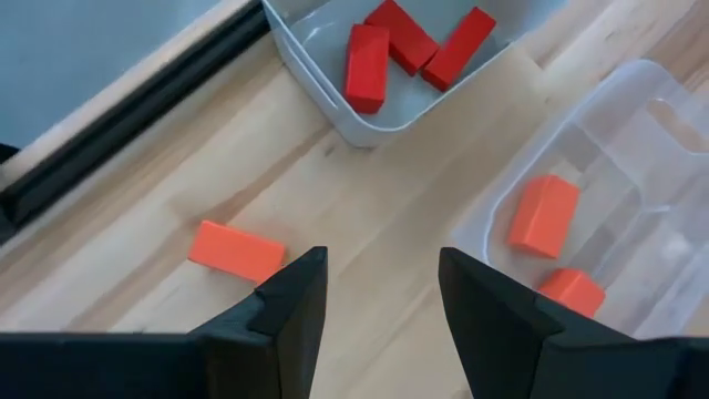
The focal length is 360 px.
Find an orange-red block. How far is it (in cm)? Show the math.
Pixel: (227, 249)
Edge pixels: (230, 273), (244, 232)
Size in the image = √((244 - 230)² + (273 - 232)²) = 43 px
True size ≈ 2.9 cm
Distance = focal length × true size / size in the image = 360 × 2.9 / 43 = 24.3 cm
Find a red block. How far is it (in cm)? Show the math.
Pixel: (441, 71)
Edge pixels: (447, 40), (470, 57)
Size in the image = √((470 - 447)² + (57 - 40)²) = 29 px
True size ≈ 2.4 cm
Distance = focal length × true size / size in the image = 360 × 2.4 / 29 = 29.8 cm
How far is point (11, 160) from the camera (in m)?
0.251
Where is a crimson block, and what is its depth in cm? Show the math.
Pixel: (368, 50)
Edge pixels: (363, 112), (370, 26)
Size in the image = √((370 - 363)² + (112 - 26)²) = 86 px
True size ≈ 6.6 cm
Distance = focal length × true size / size in the image = 360 × 6.6 / 86 = 27.6 cm
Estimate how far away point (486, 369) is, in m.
0.078
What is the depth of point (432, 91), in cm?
30.6
